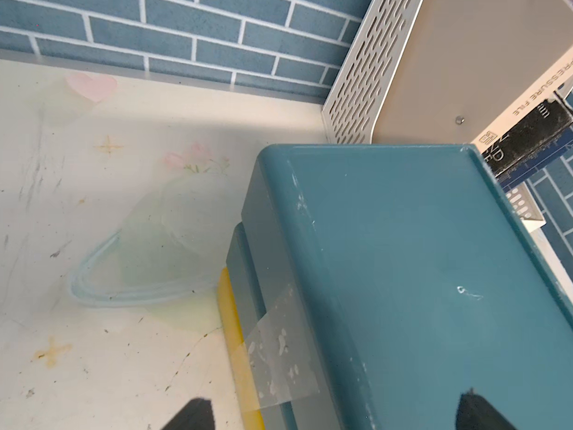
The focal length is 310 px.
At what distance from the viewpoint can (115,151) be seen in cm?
41.4

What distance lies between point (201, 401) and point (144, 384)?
249 millimetres

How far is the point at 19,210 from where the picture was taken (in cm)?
35.4

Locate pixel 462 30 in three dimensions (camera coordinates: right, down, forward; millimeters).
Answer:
(175, -172, 290)

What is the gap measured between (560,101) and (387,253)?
1.402 feet

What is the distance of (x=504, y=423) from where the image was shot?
2.73 inches

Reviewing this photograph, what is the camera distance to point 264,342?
0.681ft

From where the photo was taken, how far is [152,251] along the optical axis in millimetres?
364

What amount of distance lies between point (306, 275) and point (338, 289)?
0.016 m

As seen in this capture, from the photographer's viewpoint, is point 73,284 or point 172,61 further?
point 172,61

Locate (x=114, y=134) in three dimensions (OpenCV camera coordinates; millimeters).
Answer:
(-206, -91, 424)

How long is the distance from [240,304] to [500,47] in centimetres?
30.7

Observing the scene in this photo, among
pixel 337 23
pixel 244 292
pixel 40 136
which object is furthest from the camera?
pixel 337 23

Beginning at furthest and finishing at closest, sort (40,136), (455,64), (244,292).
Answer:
(40,136) > (455,64) > (244,292)

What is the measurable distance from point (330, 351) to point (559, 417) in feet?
0.443

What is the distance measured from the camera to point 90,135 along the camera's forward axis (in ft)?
1.361

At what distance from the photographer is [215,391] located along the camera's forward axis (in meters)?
0.314

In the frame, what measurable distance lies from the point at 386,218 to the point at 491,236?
0.086 metres

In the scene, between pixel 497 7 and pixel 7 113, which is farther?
pixel 7 113

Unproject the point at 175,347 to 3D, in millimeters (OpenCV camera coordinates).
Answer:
(-106, 122, 324)

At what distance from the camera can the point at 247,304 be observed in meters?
0.233

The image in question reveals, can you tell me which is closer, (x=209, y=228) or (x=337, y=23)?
(x=209, y=228)

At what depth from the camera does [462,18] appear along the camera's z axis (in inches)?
11.39
